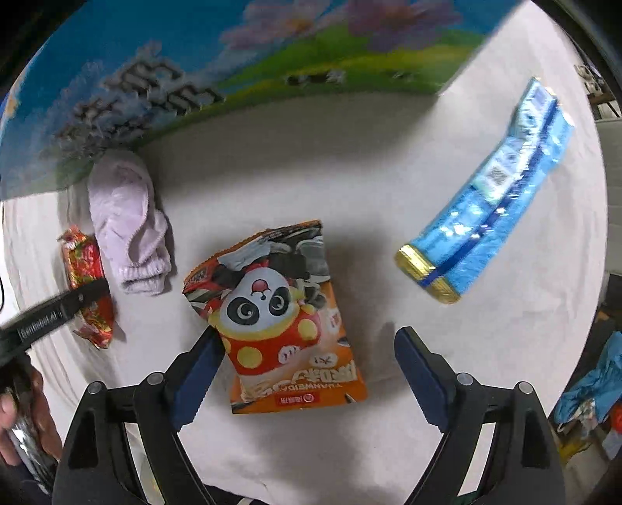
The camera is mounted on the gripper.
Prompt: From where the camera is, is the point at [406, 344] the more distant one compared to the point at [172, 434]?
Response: Yes

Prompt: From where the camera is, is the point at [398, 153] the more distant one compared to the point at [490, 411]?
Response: Yes

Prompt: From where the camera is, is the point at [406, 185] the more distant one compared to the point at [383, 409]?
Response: No

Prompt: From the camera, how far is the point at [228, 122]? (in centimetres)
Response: 10.4 centimeters

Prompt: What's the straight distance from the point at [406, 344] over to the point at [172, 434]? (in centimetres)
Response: 9.3 centimeters

